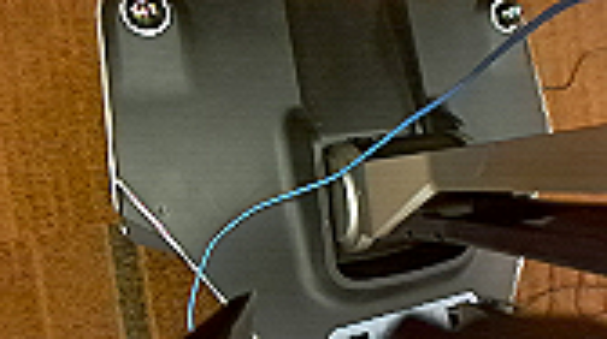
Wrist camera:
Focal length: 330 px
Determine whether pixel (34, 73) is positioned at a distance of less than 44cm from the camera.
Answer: no
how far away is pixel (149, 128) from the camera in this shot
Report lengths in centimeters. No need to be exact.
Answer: The range from the camera to pixel (149, 128) is 37cm.
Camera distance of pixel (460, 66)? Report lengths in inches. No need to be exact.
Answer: Pixel (460, 66) sits 20in from the camera.
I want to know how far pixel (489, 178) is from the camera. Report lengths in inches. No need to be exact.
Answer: In this image, the depth of pixel (489, 178) is roughly 8in.
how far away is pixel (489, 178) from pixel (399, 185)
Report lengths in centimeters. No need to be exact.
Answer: A straight line from pixel (399, 185) to pixel (489, 178) would be 8cm long.
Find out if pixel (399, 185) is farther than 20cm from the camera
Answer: yes
